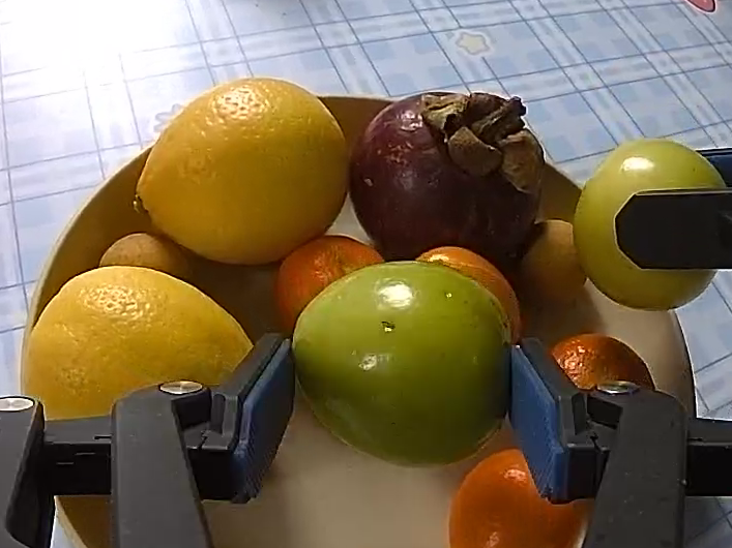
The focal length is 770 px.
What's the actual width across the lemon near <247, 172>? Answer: 5.7 centimetres.
